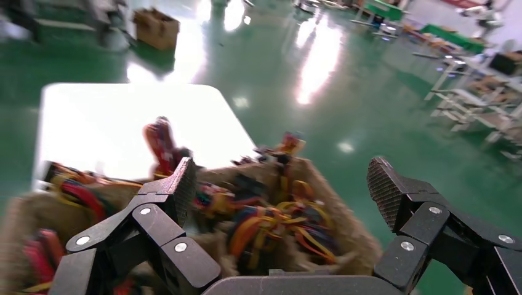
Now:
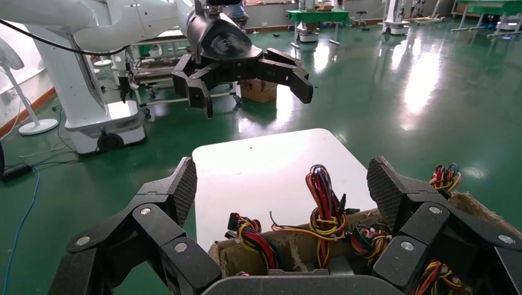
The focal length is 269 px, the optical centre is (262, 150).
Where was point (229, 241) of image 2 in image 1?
[41, 194]
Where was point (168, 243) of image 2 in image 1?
on the gripper
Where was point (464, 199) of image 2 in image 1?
[304, 164]
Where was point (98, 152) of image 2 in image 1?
out of view
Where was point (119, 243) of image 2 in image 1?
on the gripper
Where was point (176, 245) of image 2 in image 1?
on the gripper
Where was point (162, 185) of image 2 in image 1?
on the gripper
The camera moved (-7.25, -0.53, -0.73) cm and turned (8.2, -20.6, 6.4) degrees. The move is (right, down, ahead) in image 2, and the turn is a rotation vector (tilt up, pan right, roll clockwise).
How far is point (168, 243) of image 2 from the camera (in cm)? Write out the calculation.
Match in image 1: it moves with the camera, so can't triangulate
Estimated depth: about 8.2 cm
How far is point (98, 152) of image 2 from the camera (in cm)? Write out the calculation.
Match in image 1: out of view, so can't triangulate
Estimated depth: about 210.7 cm
